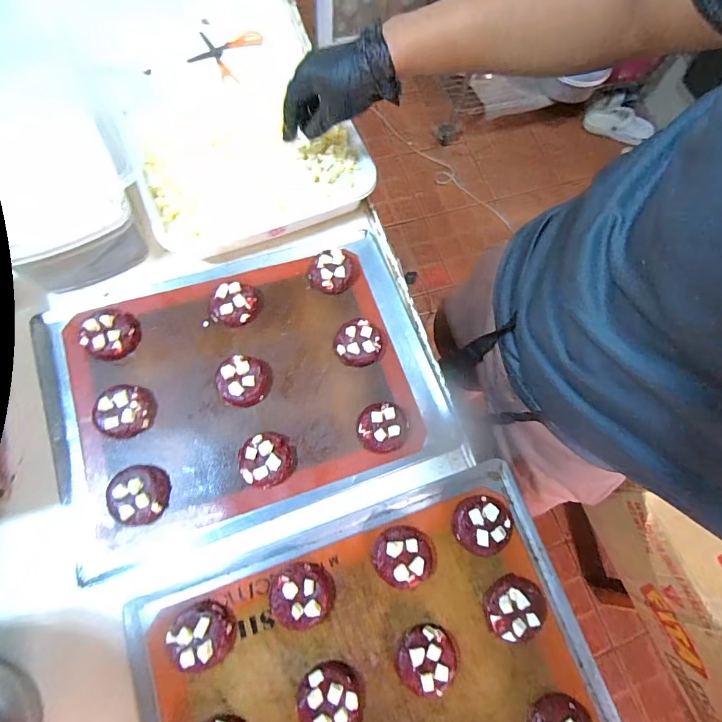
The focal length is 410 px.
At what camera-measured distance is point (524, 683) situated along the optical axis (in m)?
0.450

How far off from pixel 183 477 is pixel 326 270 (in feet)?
1.028

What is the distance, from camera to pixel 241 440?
1.611 feet

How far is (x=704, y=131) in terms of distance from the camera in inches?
7.70

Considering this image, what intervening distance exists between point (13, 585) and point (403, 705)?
0.439 m

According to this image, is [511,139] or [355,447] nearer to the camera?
[355,447]

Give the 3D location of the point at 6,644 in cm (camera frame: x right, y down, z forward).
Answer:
(-37.1, 29.7, 42.7)

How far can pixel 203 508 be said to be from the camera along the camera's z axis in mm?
469

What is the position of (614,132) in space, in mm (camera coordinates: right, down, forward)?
(1080, -974, 1735)

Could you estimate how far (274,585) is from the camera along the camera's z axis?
1.440ft

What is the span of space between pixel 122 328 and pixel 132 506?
0.706 ft

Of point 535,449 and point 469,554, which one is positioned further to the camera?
point 535,449

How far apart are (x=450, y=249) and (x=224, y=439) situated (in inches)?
49.52

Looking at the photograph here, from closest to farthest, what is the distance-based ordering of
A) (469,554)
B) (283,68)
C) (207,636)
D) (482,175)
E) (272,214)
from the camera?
1. (207,636)
2. (469,554)
3. (272,214)
4. (283,68)
5. (482,175)

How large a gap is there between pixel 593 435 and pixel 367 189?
0.407 meters

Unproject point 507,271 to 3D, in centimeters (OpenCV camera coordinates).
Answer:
(18.5, -11.3, 51.6)

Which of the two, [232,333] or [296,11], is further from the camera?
[296,11]

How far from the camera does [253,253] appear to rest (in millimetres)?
568

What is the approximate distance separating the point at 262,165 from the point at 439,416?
1.358ft

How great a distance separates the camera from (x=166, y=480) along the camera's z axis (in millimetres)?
472

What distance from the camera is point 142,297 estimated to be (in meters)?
0.538

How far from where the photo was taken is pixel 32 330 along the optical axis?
518mm

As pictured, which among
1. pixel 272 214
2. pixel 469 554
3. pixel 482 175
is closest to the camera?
pixel 469 554
